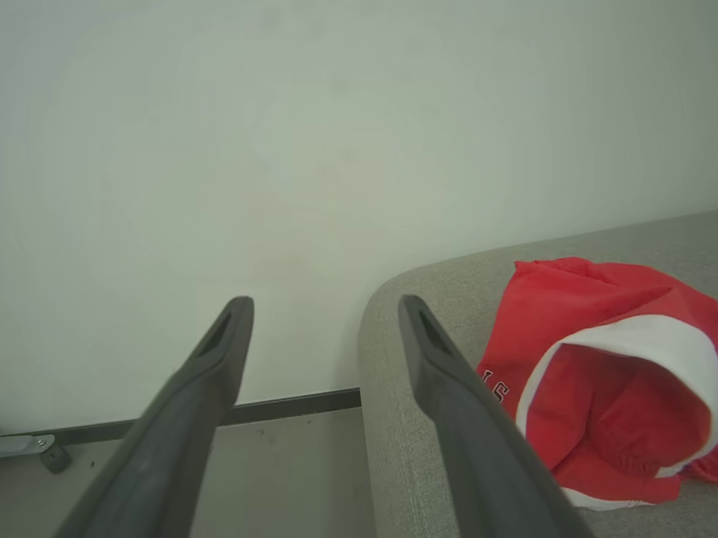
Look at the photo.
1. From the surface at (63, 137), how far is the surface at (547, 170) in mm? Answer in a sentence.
My estimate is 645mm.
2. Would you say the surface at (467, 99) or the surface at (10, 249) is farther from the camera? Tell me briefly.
Farther: the surface at (10, 249)
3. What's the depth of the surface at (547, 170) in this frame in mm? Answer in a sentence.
I'd say 507mm.
